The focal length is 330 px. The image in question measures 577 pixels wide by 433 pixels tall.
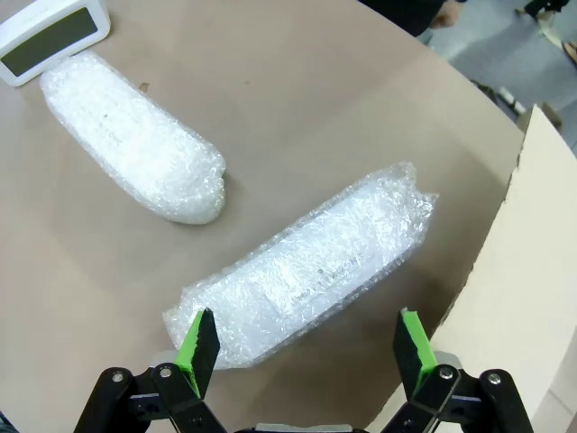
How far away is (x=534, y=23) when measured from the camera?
1.578m

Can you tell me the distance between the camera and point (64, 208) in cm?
24.1

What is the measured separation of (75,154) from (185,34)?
0.159 metres

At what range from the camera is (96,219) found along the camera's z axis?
0.243 meters

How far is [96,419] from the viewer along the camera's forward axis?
68 mm

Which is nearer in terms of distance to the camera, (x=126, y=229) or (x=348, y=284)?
(x=348, y=284)

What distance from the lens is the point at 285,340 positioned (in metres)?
0.172

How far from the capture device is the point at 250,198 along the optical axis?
259 millimetres

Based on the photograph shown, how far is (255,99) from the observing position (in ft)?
0.899

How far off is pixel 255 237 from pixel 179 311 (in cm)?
9.9

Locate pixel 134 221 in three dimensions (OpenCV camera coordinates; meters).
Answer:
(-0.125, -0.002, 0.246)

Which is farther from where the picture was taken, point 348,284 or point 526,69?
point 526,69

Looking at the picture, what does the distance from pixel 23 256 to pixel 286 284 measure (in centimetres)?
24.8

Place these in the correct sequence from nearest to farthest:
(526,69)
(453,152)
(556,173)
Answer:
(556,173) < (453,152) < (526,69)

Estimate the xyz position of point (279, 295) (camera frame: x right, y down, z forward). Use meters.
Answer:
(-0.005, 0.037, 0.169)

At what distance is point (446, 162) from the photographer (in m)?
0.283

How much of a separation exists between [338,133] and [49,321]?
305mm

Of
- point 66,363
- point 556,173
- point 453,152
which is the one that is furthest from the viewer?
point 453,152

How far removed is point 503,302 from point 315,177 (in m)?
0.174

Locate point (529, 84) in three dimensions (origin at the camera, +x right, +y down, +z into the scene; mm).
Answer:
(1422, -823, 1432)

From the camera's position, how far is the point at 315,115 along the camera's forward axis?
277mm

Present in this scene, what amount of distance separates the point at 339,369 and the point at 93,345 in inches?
8.02

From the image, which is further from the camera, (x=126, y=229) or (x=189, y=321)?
(x=126, y=229)
